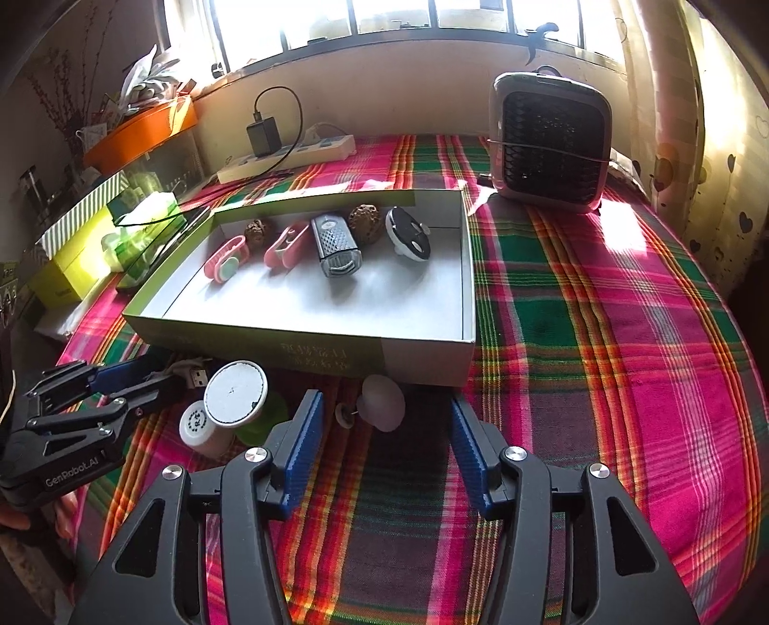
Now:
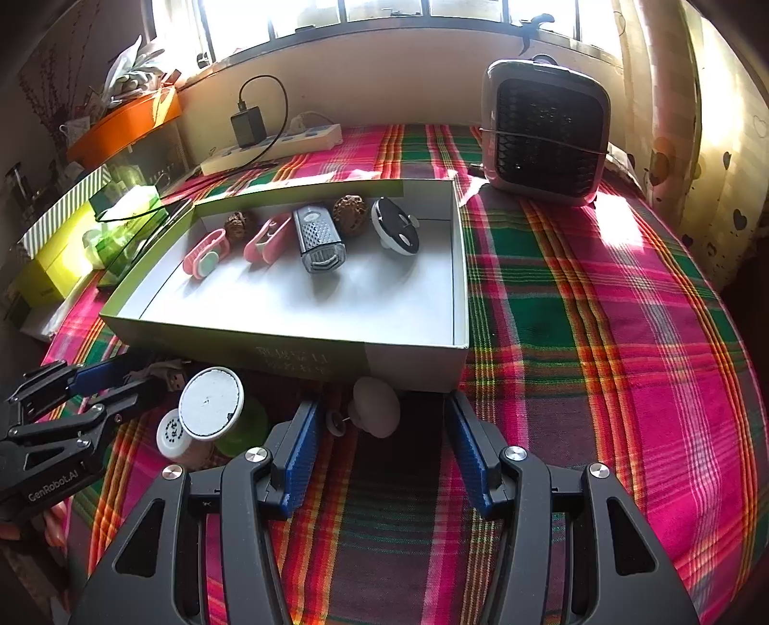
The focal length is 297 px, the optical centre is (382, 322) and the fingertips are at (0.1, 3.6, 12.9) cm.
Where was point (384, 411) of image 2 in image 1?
[389, 407]
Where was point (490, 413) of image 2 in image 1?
[496, 406]
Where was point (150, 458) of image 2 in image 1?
[170, 449]
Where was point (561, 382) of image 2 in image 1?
[563, 378]
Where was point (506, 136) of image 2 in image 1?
[513, 147]
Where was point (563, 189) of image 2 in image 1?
[568, 197]
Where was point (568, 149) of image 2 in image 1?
[572, 158]
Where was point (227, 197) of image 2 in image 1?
[245, 205]
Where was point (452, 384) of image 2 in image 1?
[461, 377]
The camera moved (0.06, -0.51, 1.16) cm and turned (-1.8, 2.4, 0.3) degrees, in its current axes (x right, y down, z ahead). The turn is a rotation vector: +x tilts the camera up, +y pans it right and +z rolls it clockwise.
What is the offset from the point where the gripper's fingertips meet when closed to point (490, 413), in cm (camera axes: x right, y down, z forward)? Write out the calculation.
Match in image 1: (496, 406)
Lens distortion: small
Without the rotation = (496, 406) rotated by (1.8, -2.4, -0.3) degrees = (481, 394)
Disparity in y = 394 - 413 = -19 px
Pixels from centre = 394 - 322 = 72 px
Depth = (focal length * move down - pixels from centre * move ahead) / disparity = (297 * (-0.51) - 72 * 1.16) / (-19) = (-151.47 - 83.52) / (-19) = -234.99 / (-19) = 12.4 cm
Right of the camera ~ 4.9 cm
Down from the camera ~ 4.1 cm
Offset = (right, down, depth) - fingertips = (4.9, 4.1, 12.4) - (0.1, 3.6, 12.9) = (4.8, 0.5, -0.5) cm
Would the fingertips close on that exact spot? maybe
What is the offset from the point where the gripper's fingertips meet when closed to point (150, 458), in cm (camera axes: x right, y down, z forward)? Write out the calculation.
Match in image 1: (170, 449)
Lens distortion: too large to triangulate
Estimated depth ~ 11.5 cm
Right of the camera ~ -13.1 cm
Down from the camera ~ 7.7 cm
Offset = (right, down, depth) - fingertips = (-13.1, 7.7, 11.5) - (0.1, 3.6, 12.9) = (-13.2, 4.1, -1.4) cm
Would the fingertips close on that exact spot? no
